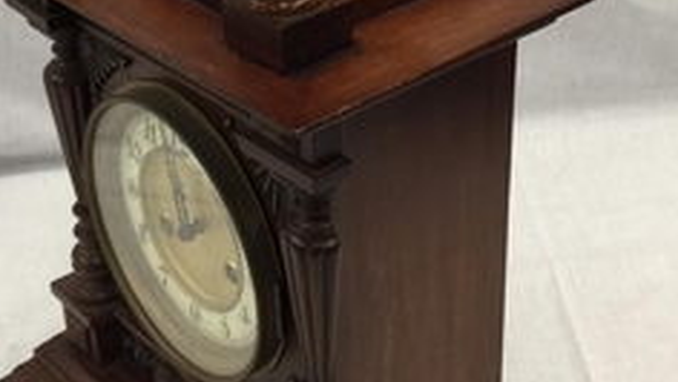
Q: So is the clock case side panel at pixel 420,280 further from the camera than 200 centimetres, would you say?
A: Nope
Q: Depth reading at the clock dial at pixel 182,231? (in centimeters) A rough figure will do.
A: Somewhere near 72 centimetres.
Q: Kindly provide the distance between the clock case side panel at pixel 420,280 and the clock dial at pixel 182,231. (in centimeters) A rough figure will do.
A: Estimated: 10 centimetres.
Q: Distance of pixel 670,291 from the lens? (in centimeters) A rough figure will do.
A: It's 93 centimetres away.
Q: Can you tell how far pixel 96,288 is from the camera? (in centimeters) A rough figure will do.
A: It's roughly 82 centimetres from the lens.
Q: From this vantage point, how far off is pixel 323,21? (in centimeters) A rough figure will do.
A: Roughly 60 centimetres from the viewpoint.
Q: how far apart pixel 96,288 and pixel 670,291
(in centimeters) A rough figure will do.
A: Straight line: 30 centimetres.
